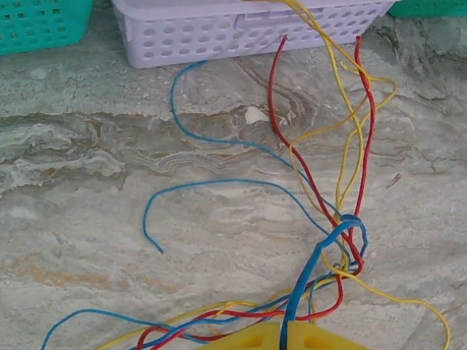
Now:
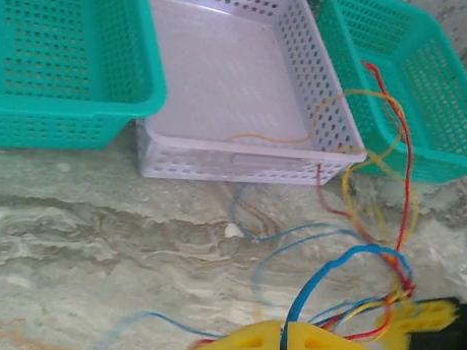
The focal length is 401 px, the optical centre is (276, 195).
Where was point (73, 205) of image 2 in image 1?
[61, 116]
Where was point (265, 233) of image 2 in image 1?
[293, 112]
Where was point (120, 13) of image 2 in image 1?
out of view
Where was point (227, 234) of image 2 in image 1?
[248, 120]
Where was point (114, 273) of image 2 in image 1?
[126, 187]
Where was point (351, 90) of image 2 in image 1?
out of view
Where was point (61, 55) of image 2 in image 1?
out of view
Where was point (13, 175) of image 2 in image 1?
out of view
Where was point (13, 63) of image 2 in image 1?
out of view
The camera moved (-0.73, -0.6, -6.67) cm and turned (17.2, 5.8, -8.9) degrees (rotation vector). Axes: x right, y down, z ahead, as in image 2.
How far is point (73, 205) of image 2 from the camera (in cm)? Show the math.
Match in image 1: (61, 116)
Lens distortion: small
With the camera's turn undone = (61, 116) rotated by (-17.2, -5.8, 8.9) degrees = (18, 199)
Parallax in x = 18 − 73 = -55 px
Pixels from centre = 18 − 276 = -258 px
Depth = (focal length × move right − pixels from centre × move ahead) ÷ parallax = (401 × (-0.73) − (-258) × (-6.67)) ÷ (-55) = (-292.73 − 1720.86) ÷ (-55) = -2013.59 ÷ (-55) = 36.6 cm
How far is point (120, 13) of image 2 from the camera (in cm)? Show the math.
Match in image 1: out of view, so can't triangulate
Depth by eye ≈ 41.9 cm
